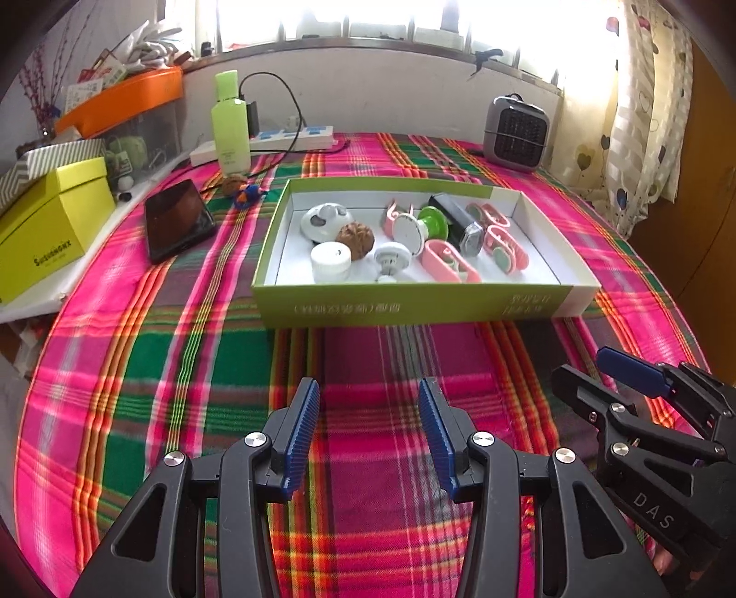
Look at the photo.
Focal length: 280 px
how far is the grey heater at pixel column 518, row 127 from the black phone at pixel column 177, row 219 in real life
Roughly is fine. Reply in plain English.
The distance of the black phone at pixel column 177, row 219 from the grey heater at pixel column 518, row 127 is about 512 millimeters.
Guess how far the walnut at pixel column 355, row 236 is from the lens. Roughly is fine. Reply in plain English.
The distance between the lens and the walnut at pixel column 355, row 236 is 192 millimeters.
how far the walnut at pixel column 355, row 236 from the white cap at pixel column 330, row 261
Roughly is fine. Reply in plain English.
Taking depth into account, the walnut at pixel column 355, row 236 and the white cap at pixel column 330, row 261 are 29 millimeters apart.
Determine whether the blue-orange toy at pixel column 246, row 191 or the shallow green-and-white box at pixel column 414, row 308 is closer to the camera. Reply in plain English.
Looking at the blue-orange toy at pixel column 246, row 191 and the shallow green-and-white box at pixel column 414, row 308, what sits nearer the lens is the shallow green-and-white box.
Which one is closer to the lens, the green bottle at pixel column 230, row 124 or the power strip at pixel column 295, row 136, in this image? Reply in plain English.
Between the green bottle at pixel column 230, row 124 and the power strip at pixel column 295, row 136, the one more in the foreground is the green bottle.
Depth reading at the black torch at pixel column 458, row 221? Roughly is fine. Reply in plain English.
The depth at the black torch at pixel column 458, row 221 is 212 millimeters.
